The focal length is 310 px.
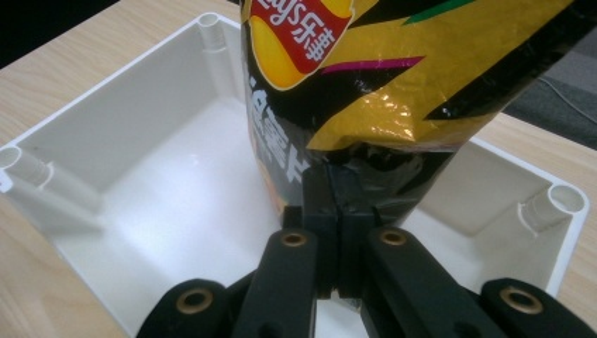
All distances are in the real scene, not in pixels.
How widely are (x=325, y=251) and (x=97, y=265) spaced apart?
8.17 inches

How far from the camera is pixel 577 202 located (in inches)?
6.17

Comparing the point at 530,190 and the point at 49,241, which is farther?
the point at 49,241

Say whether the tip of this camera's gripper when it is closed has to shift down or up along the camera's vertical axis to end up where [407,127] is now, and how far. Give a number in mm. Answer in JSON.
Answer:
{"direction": "up", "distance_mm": 17}

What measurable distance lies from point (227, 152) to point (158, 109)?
69 mm

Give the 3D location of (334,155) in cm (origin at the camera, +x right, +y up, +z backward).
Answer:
(1.1, 0.4, -9.5)

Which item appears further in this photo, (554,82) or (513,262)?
(554,82)

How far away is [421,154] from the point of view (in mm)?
88

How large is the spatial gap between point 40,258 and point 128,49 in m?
0.250

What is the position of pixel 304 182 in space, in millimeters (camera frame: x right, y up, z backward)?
(2, -4, -92)

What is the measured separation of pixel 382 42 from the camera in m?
0.076

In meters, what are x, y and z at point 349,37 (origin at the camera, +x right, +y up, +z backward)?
(0.014, 0.035, -0.080)

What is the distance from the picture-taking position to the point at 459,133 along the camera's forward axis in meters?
0.078

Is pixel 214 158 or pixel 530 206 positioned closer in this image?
pixel 530 206

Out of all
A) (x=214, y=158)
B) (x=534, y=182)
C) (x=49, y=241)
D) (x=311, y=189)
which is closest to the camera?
(x=311, y=189)

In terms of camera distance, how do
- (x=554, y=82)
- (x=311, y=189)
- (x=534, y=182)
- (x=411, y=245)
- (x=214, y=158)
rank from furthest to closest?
(x=554, y=82) > (x=214, y=158) > (x=534, y=182) > (x=311, y=189) > (x=411, y=245)

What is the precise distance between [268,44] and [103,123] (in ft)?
0.623

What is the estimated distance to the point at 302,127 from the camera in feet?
0.327

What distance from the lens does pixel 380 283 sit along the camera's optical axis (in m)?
0.064

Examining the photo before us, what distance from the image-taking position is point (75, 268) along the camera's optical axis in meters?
0.205

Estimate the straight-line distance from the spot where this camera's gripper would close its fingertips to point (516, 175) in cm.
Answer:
12.9

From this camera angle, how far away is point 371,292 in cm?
7.3

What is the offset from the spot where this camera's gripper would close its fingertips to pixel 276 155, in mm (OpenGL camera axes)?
(-18, 13, -21)

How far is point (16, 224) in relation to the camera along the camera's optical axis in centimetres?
25.3

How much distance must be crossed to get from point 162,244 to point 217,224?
44mm

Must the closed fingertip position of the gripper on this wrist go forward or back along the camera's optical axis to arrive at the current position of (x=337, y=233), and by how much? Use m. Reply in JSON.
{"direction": "back", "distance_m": 0.033}

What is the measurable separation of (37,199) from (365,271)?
0.215m
